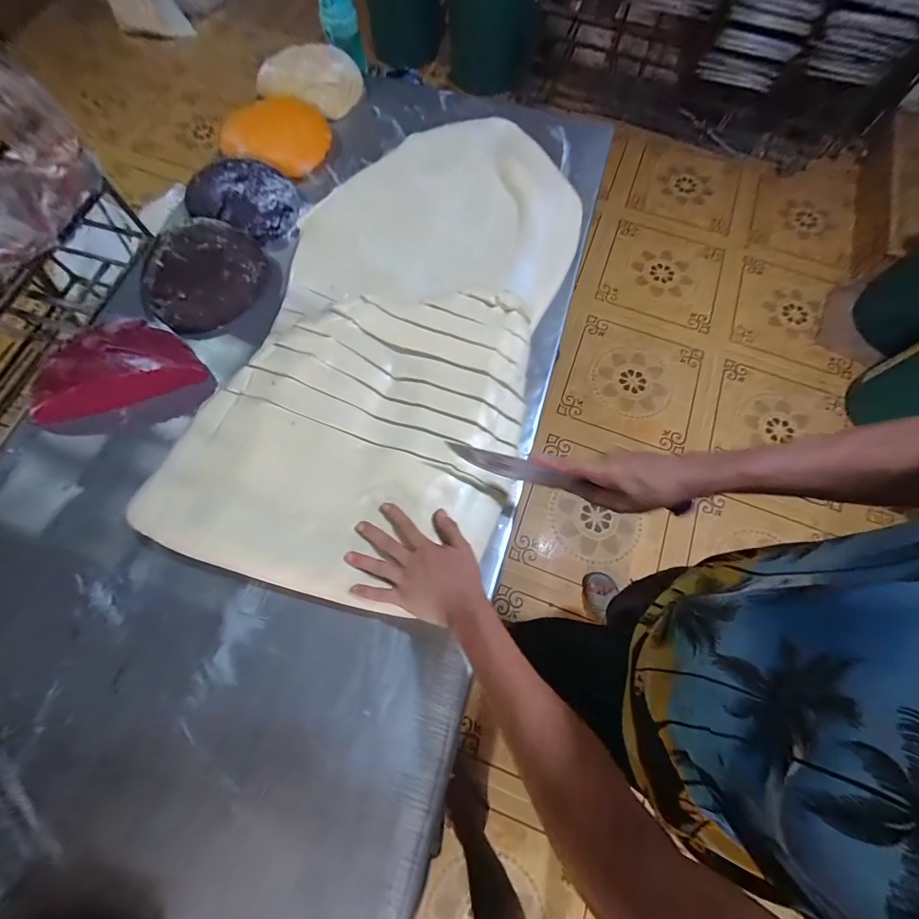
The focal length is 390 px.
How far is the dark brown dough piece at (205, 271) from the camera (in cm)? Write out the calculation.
Edge pixels: (144, 277), (268, 277)
Physical size: about 22.0 cm
Size in the image = 268 - 144 = 124 px
Depth = focal length * physical size / size in the image = 390 * 22.0 / 124 = 69.2 cm
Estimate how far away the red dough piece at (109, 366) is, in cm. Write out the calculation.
Edge pixels: (29, 415), (207, 368)
Physical size: about 30.0 cm
Size in the image = sqrt((207 - 29)^2 + (415 - 368)^2) = 184 px
Depth = focal length * physical size / size in the image = 390 * 30.0 / 184 = 63.6 cm
